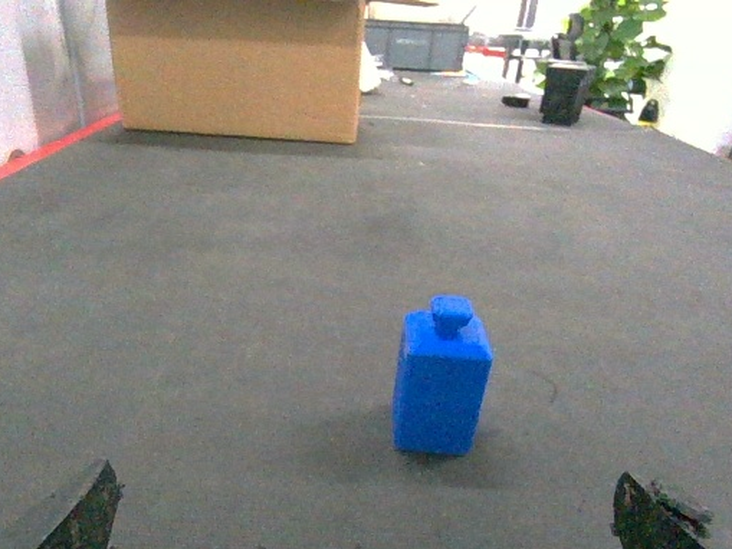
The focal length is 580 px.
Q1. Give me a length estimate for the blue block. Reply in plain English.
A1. The object referred to as the blue block is roughly 0.093 metres long.

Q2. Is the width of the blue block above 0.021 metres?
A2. yes

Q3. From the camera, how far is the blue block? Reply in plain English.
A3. The distance between the lens and the blue block is 0.315 metres.

